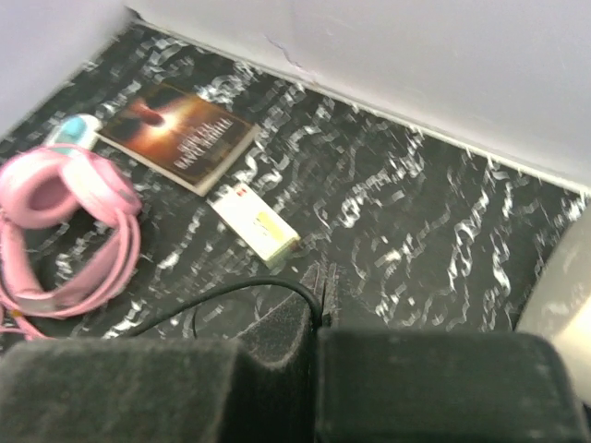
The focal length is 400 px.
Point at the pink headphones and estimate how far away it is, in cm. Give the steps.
Pixel: (49, 182)
Endpoints: (6, 163), (60, 318)
Span in the image = sqrt((60 - 6)**2 + (318 - 163)**2) = 164 px
True span ~ 20.3 cm
Depth = focal length * true span / span in the image = 400 * 20.3 / 164 = 49.5 cm
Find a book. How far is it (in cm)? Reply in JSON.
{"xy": [176, 133], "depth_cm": 61.9}
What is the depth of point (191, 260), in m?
0.535
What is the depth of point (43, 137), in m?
0.637
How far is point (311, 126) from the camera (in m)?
0.635
